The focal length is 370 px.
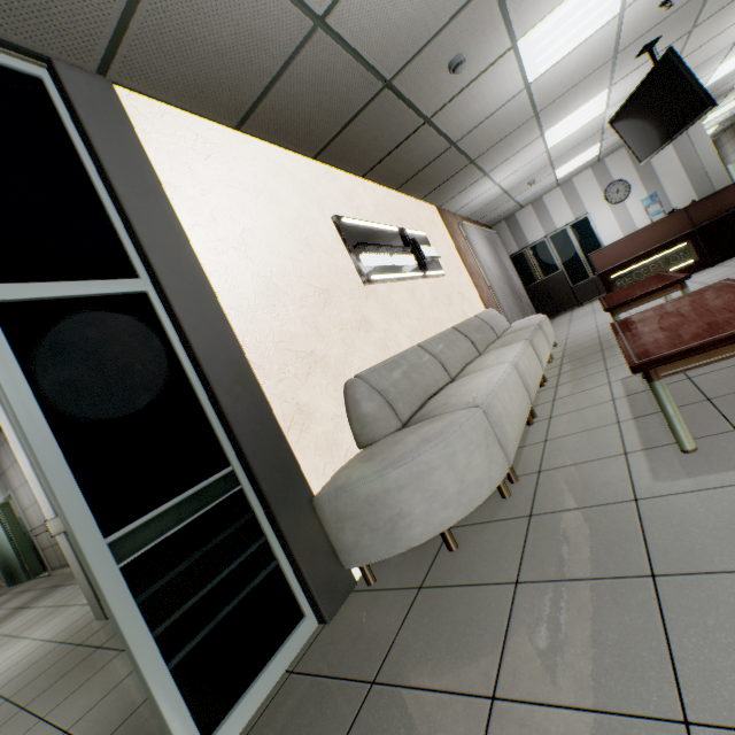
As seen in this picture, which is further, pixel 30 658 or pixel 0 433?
pixel 0 433

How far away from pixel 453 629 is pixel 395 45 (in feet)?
12.7

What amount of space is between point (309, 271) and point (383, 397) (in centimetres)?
122

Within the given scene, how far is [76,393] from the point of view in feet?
5.05

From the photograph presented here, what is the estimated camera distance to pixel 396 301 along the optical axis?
4.11m

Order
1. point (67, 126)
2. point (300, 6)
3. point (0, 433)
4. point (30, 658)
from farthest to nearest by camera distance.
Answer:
point (0, 433) > point (30, 658) > point (300, 6) > point (67, 126)

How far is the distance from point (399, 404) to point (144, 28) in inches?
105

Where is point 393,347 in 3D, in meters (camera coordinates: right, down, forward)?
(0.26, -0.20, 3.65)

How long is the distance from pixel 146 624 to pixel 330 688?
78cm

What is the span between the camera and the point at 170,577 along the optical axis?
5.07 ft

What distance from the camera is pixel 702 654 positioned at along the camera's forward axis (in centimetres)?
102

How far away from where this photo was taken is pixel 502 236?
36.9 feet

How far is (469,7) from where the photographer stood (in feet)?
9.41

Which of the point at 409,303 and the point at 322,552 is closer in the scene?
the point at 322,552

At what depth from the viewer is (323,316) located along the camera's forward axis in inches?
116

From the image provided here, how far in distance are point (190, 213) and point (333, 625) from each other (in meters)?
2.50

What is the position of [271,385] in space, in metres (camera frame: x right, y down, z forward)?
(-0.59, 0.11, 2.27)

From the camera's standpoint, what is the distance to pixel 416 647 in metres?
1.51

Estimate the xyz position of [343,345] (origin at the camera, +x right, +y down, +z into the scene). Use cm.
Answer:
(-19, -18, 302)

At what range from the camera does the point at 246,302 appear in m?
2.37

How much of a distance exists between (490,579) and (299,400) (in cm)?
145

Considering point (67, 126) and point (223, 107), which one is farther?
point (223, 107)

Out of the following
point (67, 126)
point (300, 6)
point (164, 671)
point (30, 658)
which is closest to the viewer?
point (164, 671)
